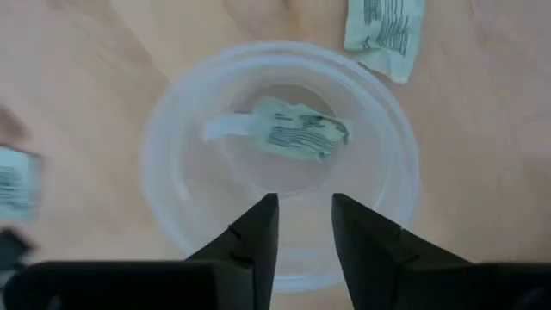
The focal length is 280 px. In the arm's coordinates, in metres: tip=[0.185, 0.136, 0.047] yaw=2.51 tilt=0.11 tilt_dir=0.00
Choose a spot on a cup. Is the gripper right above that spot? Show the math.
Cup: at (280, 159)
Spot straight below the gripper: (304, 154)
Error right in the picture ≈ -0.014 m
Error up in the picture ≈ -0.006 m
Picture right, in the arm's axes = (cos(yaw), sin(yaw)) = (cos(2.51), sin(2.51)) = (-0.807, 0.590)
Picture up, in the arm's axes = (-sin(yaw), cos(yaw)) = (-0.590, -0.807)
Move = error right × picture right + error up × picture up = -0.014 × (-0.807, 0.590) + (-0.006) × (-0.590, -0.807) = (0.015, -0.003) m
Target = tip + move = (0.185, 0.136) + (0.015, -0.003) = (0.200, 0.133) m
Length of the move = √(0.015² + (-0.003)²) = 0.015 m
Lined up (within 0.02 m)? 0.015 < 0.02, so yes
